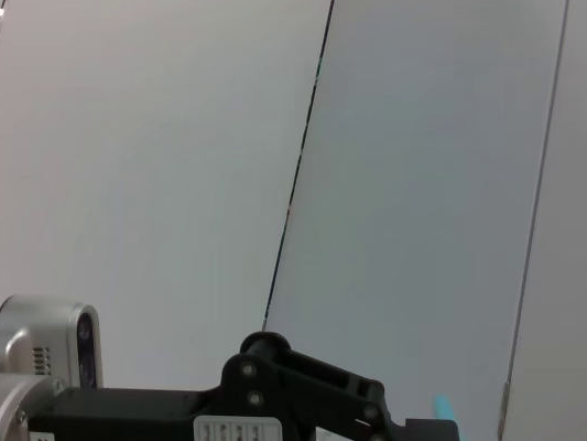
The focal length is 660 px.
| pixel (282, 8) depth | 94.2 cm |
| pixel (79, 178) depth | 77.8 cm |
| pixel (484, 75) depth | 70.1 cm |
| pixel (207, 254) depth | 86.6 cm |
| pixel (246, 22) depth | 90.7 cm |
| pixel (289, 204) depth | 93.9 cm |
